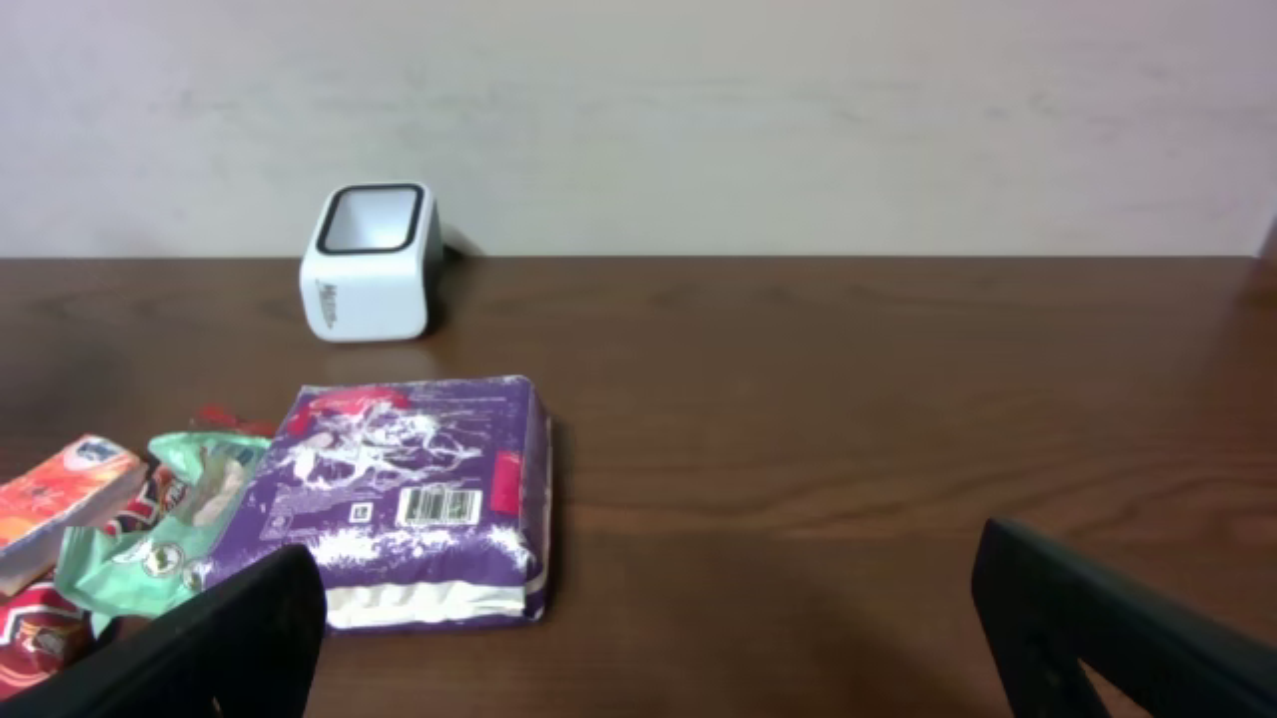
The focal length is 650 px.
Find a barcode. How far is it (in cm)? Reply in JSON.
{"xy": [431, 507], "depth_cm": 25.4}
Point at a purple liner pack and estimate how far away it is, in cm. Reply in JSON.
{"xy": [402, 481], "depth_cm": 26.4}
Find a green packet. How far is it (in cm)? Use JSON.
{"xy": [126, 575], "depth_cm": 24.9}
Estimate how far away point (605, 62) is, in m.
0.525
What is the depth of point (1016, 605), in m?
0.085
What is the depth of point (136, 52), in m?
0.536
